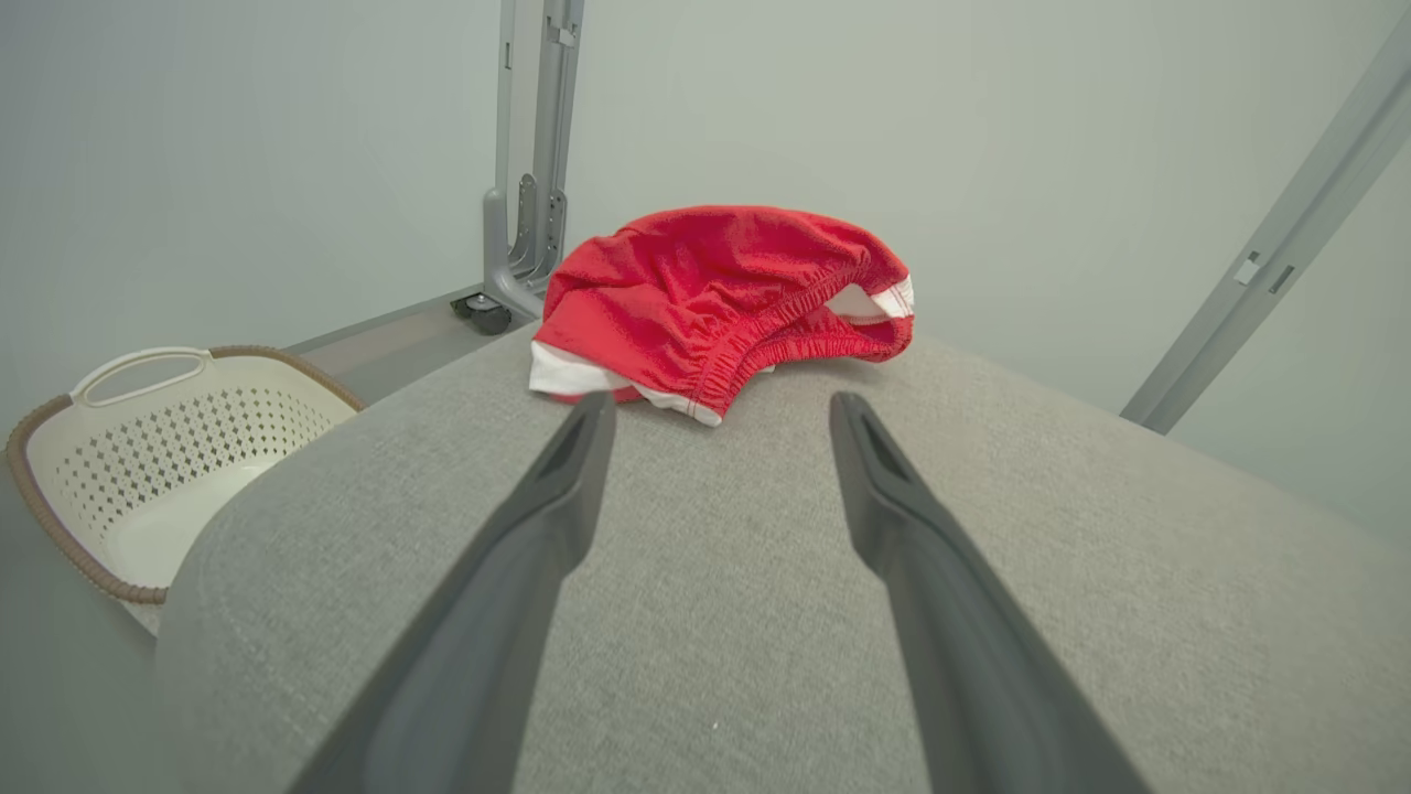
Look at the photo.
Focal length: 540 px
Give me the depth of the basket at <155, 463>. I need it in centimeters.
59.9 centimeters
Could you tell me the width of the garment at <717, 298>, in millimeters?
129 millimeters
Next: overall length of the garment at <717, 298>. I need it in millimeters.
241 millimeters
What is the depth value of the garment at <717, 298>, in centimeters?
33.4 centimeters
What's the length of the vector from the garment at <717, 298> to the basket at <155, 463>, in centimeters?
71.9 centimeters
